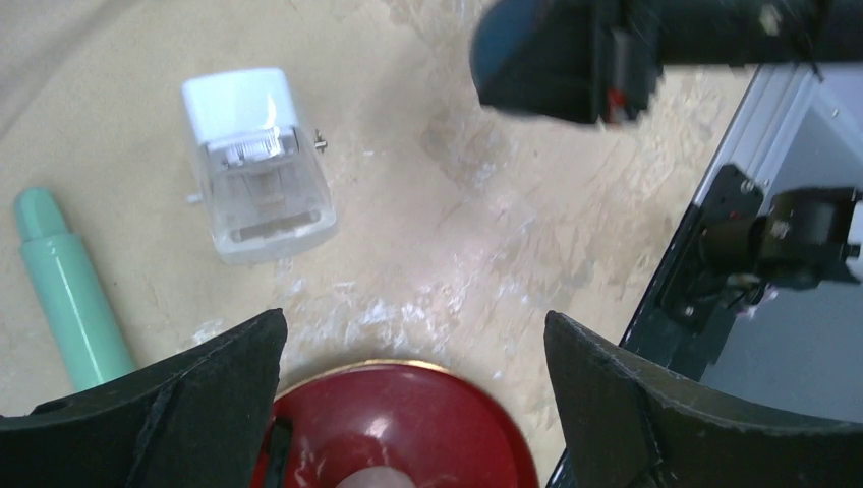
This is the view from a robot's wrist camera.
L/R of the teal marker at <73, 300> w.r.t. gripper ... Left.
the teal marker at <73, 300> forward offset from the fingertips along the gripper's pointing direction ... 8.2 cm.
